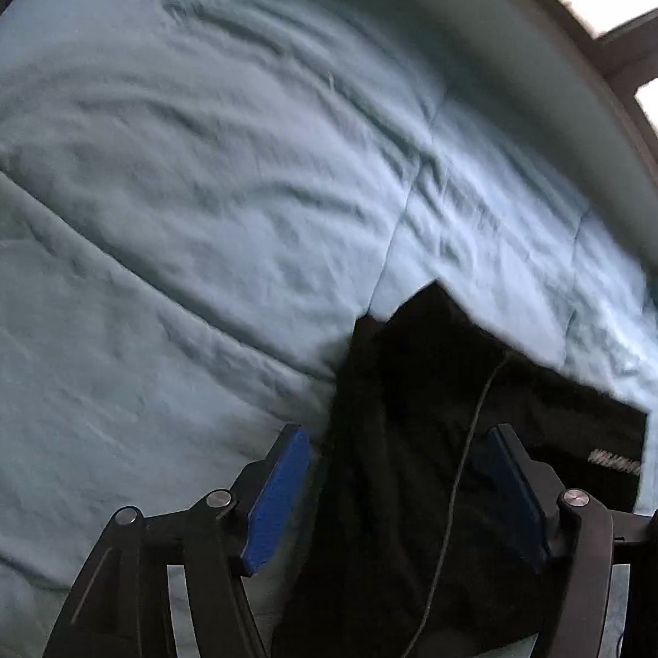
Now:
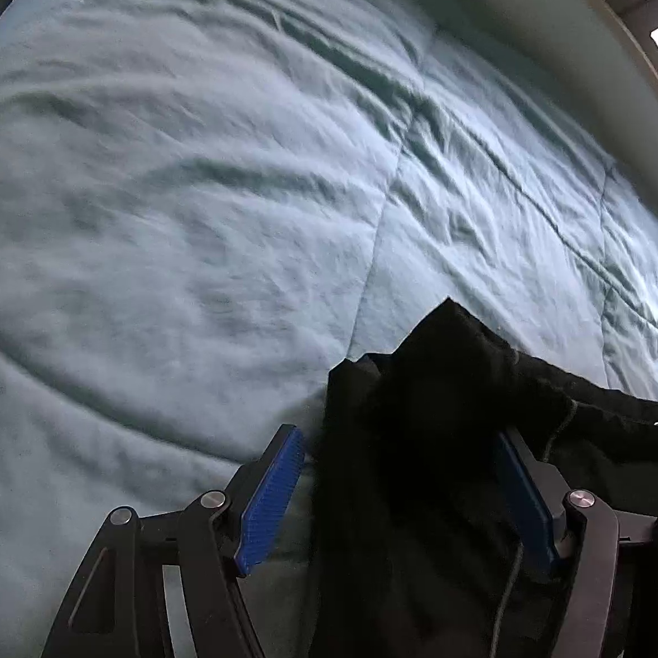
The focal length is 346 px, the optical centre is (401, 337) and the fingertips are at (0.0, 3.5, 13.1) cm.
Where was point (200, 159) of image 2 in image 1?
[285, 183]
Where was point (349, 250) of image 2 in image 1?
[371, 255]
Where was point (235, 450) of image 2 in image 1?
[292, 359]
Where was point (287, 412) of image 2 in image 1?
[324, 344]
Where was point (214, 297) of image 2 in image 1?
[289, 266]
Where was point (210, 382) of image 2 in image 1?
[284, 315]
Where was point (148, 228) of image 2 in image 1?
[250, 218]
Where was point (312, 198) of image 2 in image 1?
[350, 218]
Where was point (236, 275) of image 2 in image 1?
[303, 257]
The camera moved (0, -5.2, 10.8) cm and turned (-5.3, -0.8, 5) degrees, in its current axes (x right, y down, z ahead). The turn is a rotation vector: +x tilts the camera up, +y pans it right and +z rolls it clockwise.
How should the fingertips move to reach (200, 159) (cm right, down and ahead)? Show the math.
Match in image 1: (285, 183)
Lens distortion: too large to triangulate
Estimated depth ~ 14.8 cm
Right of the camera ~ -11.0 cm
Down from the camera ~ -9.8 cm
From the fingertips = (right, down, depth) - fingertips = (-11.0, -9.8, 14.8) - (0.0, 3.5, 13.1) = (-11.0, -13.3, 1.7) cm
If I closed now, would that point be between the fingertips? no
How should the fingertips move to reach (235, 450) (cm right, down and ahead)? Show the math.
Match in image 1: (292, 359)
Lens distortion: too large to triangulate
Estimated depth ~ 14.3 cm
Right of the camera ~ -7.8 cm
Down from the camera ~ 5.3 cm
From the fingertips = (right, down, depth) - fingertips = (-7.8, 5.3, 14.3) - (0.0, 3.5, 13.1) = (-7.8, 1.8, 1.2) cm
If I closed now, would that point be between the fingertips? no
